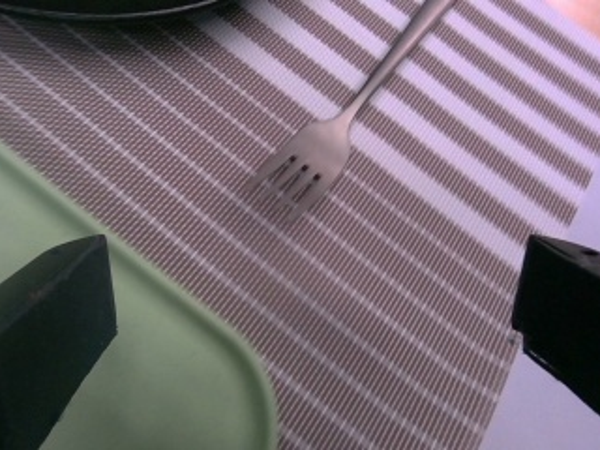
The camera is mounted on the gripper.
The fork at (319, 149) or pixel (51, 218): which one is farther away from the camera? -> The fork at (319, 149).
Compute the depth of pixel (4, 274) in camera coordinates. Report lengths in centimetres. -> 11.8 cm.
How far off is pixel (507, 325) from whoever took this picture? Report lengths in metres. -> 0.157 m.
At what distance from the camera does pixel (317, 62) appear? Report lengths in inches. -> 6.9 in.
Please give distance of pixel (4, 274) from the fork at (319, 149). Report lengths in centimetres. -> 11.5 cm.
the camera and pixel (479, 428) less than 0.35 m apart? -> Yep.
